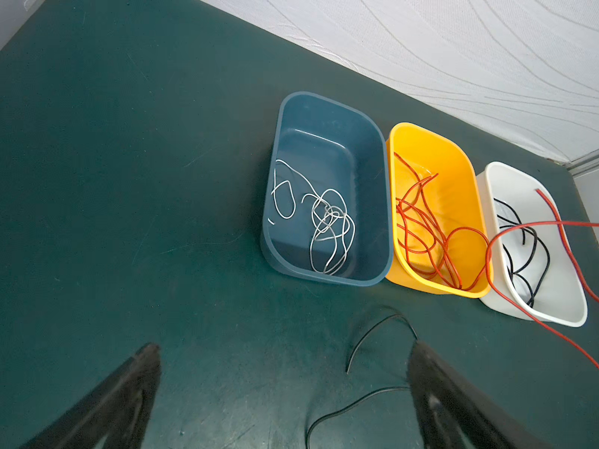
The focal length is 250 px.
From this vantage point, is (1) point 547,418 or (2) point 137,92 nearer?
(2) point 137,92

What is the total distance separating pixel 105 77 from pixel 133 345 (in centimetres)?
32.5

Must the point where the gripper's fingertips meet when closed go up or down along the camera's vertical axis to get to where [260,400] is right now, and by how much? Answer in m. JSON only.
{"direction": "down", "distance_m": 0.126}

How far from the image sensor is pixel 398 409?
0.324 metres

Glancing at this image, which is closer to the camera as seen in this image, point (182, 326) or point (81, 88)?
point (182, 326)

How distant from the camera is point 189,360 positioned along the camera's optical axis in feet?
0.843

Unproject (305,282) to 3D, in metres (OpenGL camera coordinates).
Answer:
(0.006, -0.070, -0.331)

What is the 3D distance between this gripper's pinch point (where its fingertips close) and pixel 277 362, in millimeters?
217

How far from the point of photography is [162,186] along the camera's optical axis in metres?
0.302

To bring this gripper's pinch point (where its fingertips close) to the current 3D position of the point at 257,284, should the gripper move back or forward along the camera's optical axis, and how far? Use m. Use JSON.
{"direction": "forward", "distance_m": 0.212}

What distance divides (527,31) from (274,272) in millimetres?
582

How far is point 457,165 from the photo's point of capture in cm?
44.9

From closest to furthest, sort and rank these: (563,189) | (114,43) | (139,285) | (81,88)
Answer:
(139,285)
(81,88)
(114,43)
(563,189)

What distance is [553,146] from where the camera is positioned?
2.260ft

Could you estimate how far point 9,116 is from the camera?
26.2cm

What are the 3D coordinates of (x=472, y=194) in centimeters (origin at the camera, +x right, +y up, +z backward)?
(27.4, 4.6, -42.1)

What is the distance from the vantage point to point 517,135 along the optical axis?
660 millimetres

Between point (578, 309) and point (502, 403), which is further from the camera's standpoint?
point (578, 309)

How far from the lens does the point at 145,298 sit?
10.18 inches

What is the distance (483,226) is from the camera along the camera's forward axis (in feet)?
1.293

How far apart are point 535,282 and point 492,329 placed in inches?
5.55

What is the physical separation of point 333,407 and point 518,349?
33.4cm

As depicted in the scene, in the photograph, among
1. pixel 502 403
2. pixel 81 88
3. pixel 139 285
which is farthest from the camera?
pixel 502 403

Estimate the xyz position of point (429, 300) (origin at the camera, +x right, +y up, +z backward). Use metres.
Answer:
(0.193, -0.106, -0.397)

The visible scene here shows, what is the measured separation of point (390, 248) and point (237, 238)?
0.619ft

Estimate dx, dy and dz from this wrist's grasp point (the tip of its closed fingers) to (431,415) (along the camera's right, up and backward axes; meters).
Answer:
(0.050, -0.010, 0.008)

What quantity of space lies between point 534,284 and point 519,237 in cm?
8.3
